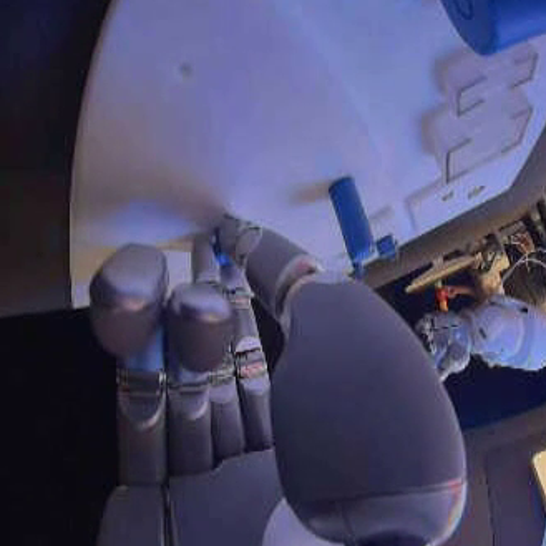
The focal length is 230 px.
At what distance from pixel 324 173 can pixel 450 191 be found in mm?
153

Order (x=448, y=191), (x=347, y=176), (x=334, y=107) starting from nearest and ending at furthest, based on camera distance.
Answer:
(x=334, y=107)
(x=347, y=176)
(x=448, y=191)

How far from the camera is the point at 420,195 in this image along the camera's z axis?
176mm

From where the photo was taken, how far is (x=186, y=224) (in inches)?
4.59

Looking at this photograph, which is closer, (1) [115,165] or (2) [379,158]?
(1) [115,165]

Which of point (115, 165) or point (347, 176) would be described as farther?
point (347, 176)

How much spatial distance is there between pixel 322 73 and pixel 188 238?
97 mm

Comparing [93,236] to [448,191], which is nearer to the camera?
[93,236]

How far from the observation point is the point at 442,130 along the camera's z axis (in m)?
0.103

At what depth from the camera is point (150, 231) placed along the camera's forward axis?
0.357 ft

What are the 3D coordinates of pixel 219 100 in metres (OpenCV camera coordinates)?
(-0.018, -0.048, 0.069)

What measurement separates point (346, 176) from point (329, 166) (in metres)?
0.018

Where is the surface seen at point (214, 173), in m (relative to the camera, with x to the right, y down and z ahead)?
(-0.025, -0.035, 0.095)

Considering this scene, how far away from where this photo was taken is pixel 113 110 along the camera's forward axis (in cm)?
5.6

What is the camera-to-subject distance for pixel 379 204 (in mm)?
179

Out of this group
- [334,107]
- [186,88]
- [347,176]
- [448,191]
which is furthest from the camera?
[448,191]

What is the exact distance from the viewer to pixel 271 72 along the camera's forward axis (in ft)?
0.219

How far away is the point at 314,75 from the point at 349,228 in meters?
0.063

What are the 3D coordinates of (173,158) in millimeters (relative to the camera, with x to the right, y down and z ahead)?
(-39, -37, 80)

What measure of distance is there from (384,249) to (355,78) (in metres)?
0.189

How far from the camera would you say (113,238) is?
10.2 cm

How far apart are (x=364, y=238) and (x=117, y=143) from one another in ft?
0.373

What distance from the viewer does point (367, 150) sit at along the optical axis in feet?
0.382
